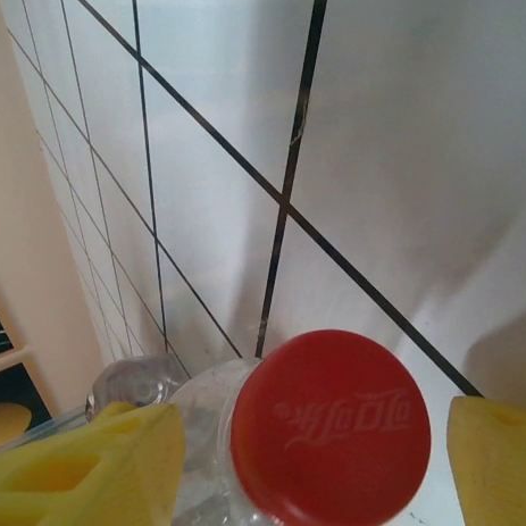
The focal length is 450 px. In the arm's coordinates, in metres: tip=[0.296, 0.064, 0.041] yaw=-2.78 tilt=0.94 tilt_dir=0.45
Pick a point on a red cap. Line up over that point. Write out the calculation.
Red cap: at (332, 430)
Spot straight below the gripper: (412, 361)
Gap right in the image ≈ 0.014 m, after correcting for the viewing angle (in raw pixels, the point is left of the landing spot)
Gap up in the image ≈ 0.016 m, after correcting for the viewing angle (in raw pixels, the point is below the landing spot)
Image right, in the arm's axes = (cos(yaw), sin(yaw)) = (cos(-2.78), sin(-2.78)) = (-0.935, -0.354)
Image up, in the arm's axes = (-sin(yaw), cos(yaw)) = (0.354, -0.935)
Move = gap right · image right + gap up · image up = 0.014 · (-0.935, -0.354) + 0.016 · (0.354, -0.935) = (-0.007, -0.020) m
Goal = tip + move = (0.296, 0.064) + (-0.007, -0.020) = (0.289, 0.044) m
Distance to move = √((-0.007)² + (-0.020)²) = 0.021 m
Lined up already (within 0.02 m)? 0.021 ≥ 0.02, so no
